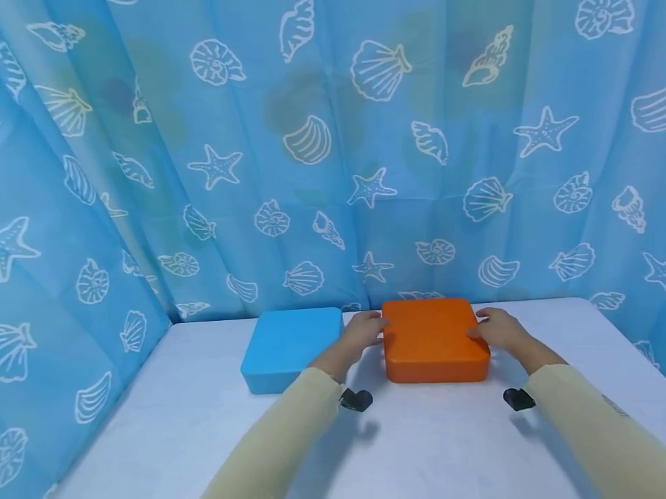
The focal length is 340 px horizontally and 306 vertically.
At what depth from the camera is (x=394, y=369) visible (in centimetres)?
62.4

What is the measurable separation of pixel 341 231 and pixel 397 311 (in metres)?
0.221

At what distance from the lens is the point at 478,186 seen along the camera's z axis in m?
0.654

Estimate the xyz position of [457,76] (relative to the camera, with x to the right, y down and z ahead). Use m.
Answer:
(0.203, -0.313, 0.554)

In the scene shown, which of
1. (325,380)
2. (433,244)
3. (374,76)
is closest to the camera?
(325,380)

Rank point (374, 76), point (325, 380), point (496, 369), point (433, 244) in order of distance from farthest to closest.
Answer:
point (433, 244)
point (496, 369)
point (374, 76)
point (325, 380)

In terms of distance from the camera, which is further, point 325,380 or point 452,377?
point 452,377

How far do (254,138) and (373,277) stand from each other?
40.8 centimetres

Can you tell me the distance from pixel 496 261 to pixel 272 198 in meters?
0.501

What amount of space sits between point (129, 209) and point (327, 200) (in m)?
0.436

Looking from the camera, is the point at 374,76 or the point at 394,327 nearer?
the point at 374,76

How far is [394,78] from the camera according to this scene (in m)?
0.571

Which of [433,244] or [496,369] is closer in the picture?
[496,369]

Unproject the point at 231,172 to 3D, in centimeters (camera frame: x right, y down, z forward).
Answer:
(-19.3, -16.3, 66.5)

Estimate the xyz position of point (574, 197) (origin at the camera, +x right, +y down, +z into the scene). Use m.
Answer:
(0.471, -0.112, 0.656)

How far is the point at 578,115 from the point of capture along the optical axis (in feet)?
1.925

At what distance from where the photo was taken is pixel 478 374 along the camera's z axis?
606mm

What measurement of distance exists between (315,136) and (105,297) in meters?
0.500

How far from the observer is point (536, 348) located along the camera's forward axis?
1.615 ft

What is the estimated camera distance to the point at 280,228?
74.3 centimetres

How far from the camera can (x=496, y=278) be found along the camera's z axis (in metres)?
0.755

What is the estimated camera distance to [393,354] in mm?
628

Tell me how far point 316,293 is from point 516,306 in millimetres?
462
